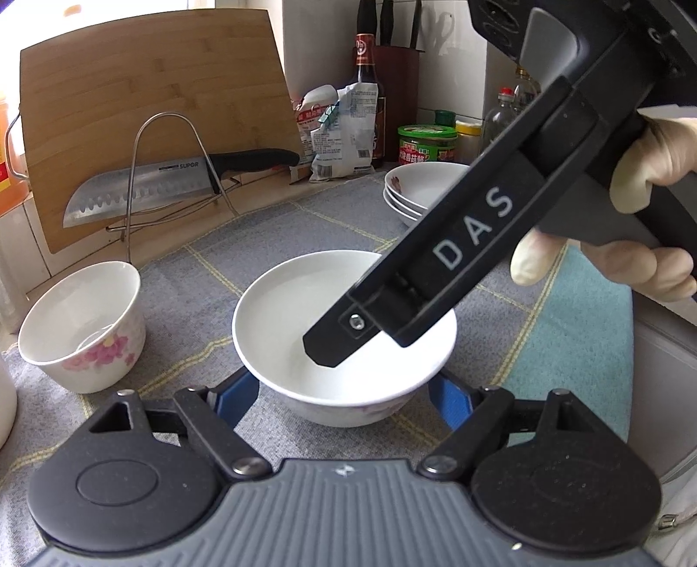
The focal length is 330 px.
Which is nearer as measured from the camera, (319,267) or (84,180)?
(319,267)

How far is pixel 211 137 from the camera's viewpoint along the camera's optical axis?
32.5 cm

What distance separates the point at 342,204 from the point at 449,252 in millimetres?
352

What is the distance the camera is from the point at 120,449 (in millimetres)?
53

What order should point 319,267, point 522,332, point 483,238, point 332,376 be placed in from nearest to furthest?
point 483,238
point 332,376
point 319,267
point 522,332

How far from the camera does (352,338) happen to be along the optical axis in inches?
3.92

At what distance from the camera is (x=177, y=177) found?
0.30m

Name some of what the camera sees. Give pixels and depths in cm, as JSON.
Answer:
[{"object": "plain white bowl", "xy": [296, 305], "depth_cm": 18.4}]

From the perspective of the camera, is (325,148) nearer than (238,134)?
No

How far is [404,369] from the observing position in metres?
0.16

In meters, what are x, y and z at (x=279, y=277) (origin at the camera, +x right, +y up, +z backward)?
(-0.037, 0.009, -0.181)

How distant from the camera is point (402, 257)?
66mm

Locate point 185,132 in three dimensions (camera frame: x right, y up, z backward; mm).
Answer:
(-178, 178, -298)

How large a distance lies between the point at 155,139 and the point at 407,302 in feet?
1.12

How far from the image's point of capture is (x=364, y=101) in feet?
1.45

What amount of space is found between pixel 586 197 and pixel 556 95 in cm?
5.0

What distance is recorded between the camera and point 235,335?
136mm

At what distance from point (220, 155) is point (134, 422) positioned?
328 millimetres
